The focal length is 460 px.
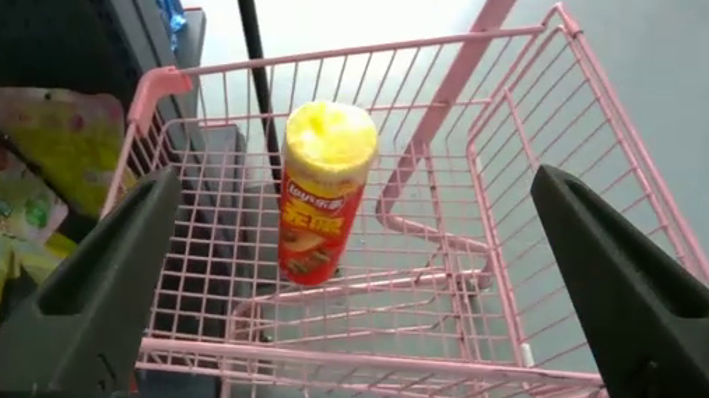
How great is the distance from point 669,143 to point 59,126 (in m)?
1.693

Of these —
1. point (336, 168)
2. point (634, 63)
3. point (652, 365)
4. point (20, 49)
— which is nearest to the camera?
point (652, 365)

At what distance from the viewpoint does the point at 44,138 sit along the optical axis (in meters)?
0.512

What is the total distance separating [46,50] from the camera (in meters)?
0.464

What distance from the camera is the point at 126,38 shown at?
1.584 feet

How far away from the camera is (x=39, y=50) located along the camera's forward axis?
0.463 m

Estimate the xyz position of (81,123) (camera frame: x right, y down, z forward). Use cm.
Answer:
(-31.3, -8.7, 49.8)

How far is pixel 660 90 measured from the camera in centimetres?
167.8

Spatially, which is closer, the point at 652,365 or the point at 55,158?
the point at 652,365

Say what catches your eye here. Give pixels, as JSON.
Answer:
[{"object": "cart", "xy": [334, 49]}]

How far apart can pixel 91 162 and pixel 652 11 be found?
7.349ft

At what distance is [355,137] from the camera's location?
0.337 meters

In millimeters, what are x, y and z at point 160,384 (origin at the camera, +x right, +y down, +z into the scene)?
(-359, 344, 815)

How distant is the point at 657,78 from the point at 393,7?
3.287 feet

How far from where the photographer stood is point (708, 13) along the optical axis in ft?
6.492

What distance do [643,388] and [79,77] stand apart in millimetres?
576

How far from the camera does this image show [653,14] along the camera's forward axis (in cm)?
196.6

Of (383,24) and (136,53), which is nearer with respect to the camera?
(136,53)
